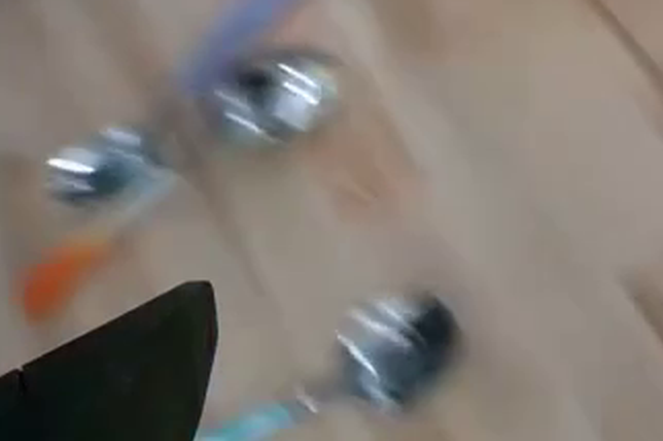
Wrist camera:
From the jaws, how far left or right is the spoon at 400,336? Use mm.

Left by 12 mm

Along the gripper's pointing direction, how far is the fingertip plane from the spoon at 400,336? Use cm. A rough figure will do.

13 cm

